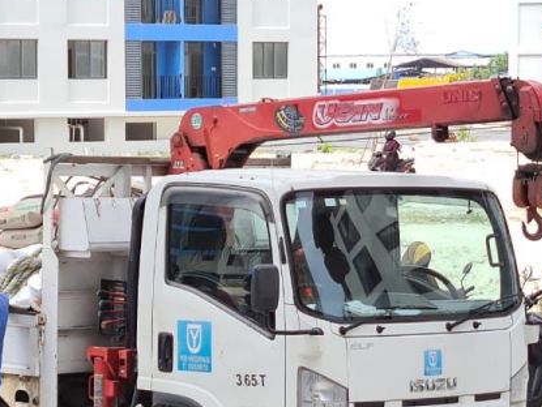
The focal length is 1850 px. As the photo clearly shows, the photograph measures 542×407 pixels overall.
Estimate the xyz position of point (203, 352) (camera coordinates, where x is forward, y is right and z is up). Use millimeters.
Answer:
(12012, -441, -972)

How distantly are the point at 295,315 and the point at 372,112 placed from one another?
2.66 metres

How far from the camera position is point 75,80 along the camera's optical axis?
6669 centimetres

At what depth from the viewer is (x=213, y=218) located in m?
12.2

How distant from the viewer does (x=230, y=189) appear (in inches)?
476

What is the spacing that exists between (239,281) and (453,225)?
1.62 metres

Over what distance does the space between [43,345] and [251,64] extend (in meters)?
57.0

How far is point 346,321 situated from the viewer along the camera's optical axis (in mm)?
11526

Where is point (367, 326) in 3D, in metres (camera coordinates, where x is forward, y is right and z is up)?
(11.54, 0.60, -0.77)

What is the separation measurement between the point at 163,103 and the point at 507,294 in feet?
186

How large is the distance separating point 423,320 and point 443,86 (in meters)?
2.12

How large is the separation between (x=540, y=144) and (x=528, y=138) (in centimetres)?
9

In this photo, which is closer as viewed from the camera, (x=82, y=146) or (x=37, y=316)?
(x=37, y=316)

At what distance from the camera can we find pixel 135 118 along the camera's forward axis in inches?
2690

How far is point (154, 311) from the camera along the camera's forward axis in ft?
40.5

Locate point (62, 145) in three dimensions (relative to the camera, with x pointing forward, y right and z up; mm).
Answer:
(67215, -7584, 2110)

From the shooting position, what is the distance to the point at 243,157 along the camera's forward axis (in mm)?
14742

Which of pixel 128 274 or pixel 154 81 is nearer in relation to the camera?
pixel 128 274

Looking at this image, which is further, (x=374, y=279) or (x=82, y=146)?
(x=82, y=146)

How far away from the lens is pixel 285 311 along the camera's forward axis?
37.9ft

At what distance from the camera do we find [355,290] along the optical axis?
1175cm
